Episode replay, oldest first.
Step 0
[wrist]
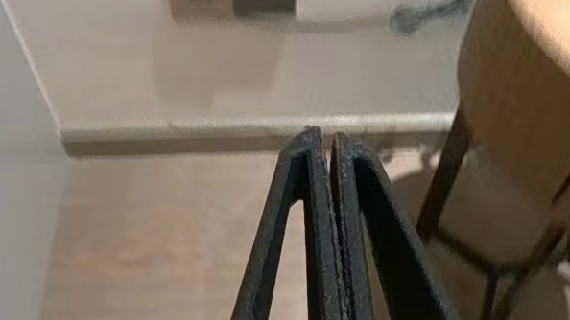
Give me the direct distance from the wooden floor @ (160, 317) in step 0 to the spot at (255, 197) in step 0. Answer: 25.6 centimeters.
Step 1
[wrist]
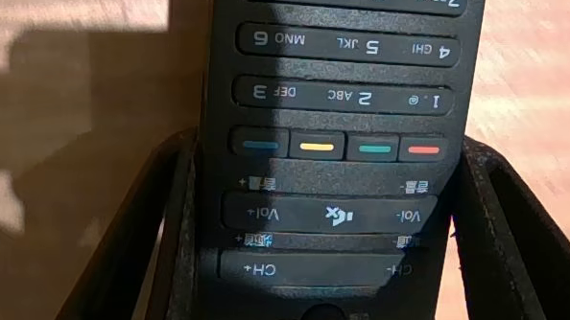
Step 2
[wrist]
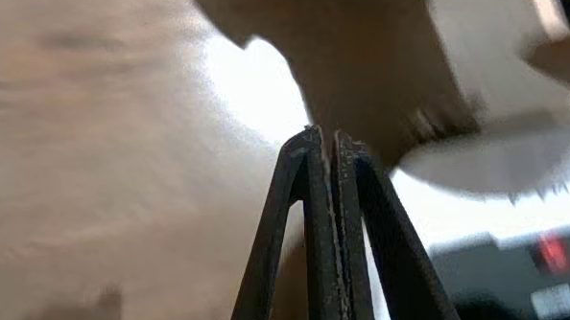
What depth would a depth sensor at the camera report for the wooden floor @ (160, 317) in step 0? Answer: 95.2 centimeters.
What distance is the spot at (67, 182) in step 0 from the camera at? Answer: 109.5 centimeters.
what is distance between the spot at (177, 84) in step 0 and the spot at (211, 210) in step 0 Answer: 22.1 centimeters.
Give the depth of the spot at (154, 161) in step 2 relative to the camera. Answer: 83.8 centimeters.
